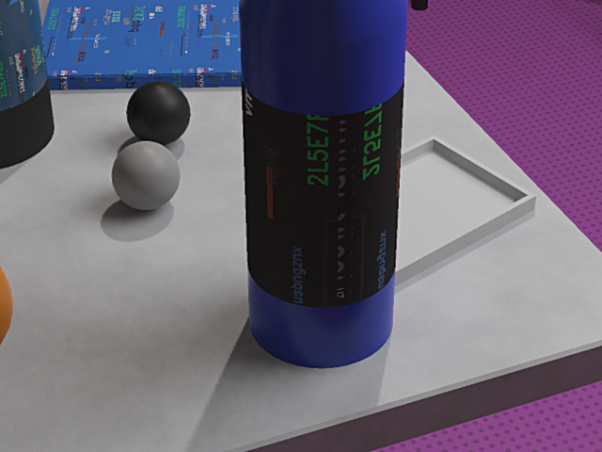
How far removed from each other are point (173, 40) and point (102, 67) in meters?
0.06

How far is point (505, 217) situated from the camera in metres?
0.80

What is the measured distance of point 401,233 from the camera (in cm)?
79.6

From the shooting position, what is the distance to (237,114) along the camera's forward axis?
90.5cm

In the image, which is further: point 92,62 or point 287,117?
point 92,62

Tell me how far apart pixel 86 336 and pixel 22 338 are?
33 mm

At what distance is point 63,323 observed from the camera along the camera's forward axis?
2.419ft

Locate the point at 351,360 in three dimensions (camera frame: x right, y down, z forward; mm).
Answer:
(25, 68, 709)

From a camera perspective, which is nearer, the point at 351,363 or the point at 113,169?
the point at 351,363

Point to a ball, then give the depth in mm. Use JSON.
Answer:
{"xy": [158, 112], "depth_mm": 848}

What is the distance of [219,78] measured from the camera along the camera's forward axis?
36.54 inches

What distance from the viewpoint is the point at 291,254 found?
66.9cm

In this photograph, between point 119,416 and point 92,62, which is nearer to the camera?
point 119,416

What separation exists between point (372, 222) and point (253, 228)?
5.9cm

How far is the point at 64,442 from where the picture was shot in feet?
2.19

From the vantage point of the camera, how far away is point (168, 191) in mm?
803

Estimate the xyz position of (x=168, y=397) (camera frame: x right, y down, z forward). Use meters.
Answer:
(-0.065, 0.085, 0.692)

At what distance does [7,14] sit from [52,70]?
12.7 cm
